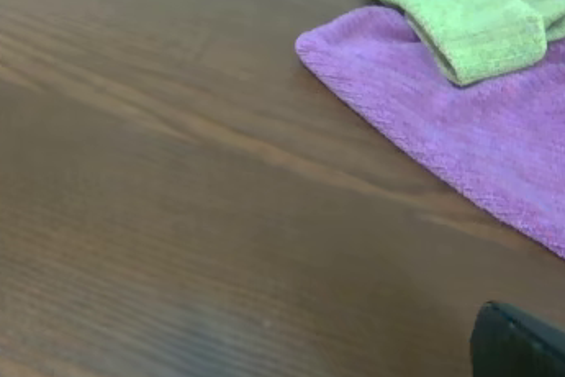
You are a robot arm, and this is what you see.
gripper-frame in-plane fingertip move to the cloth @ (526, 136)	22.6 cm to the right, 7.6 cm down
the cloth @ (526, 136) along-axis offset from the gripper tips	27.6 cm
